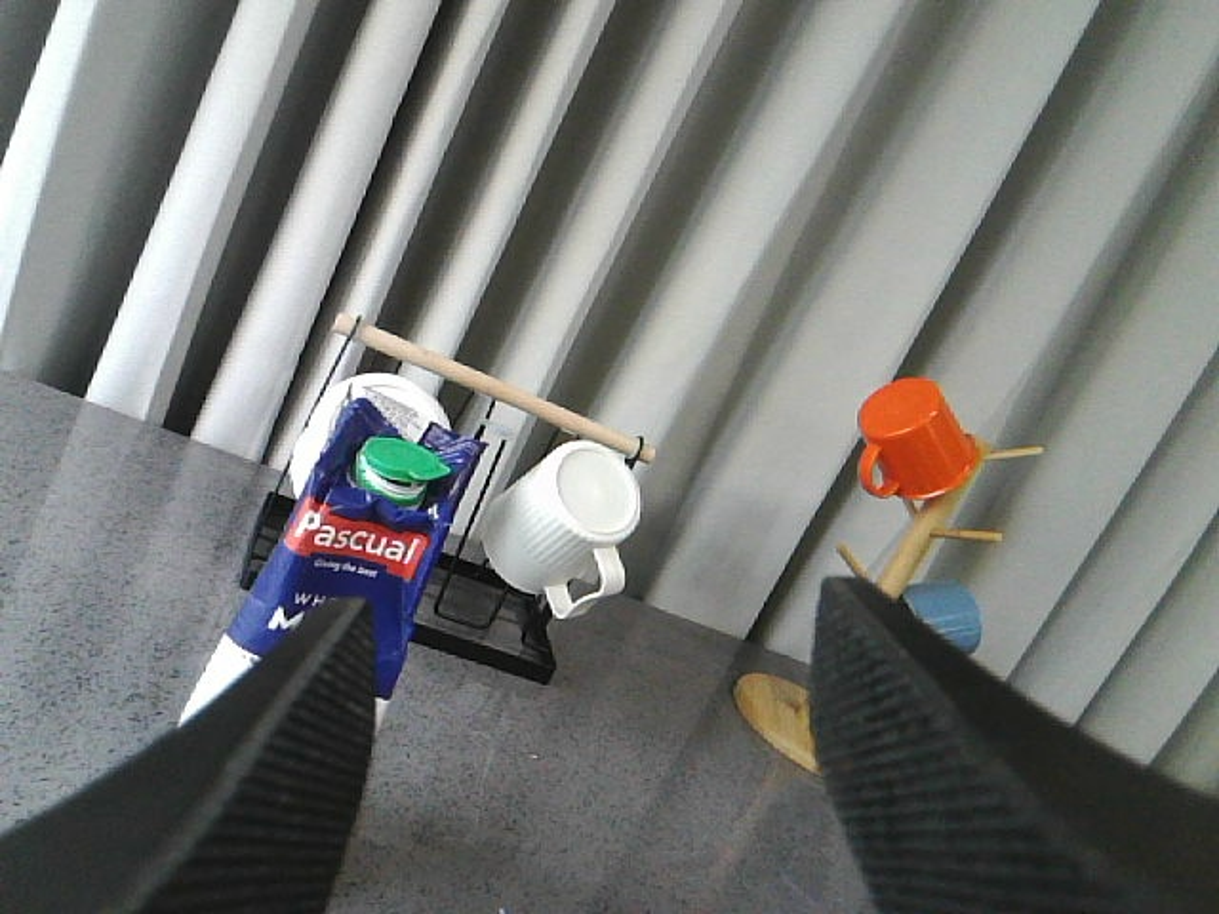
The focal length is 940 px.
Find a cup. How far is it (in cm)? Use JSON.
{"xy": [564, 515], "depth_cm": 59.5}
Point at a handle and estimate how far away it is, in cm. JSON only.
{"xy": [374, 337], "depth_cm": 61.5}
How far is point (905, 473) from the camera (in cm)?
71.5
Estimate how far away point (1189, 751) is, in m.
1.022
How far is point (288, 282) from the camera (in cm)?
73.0
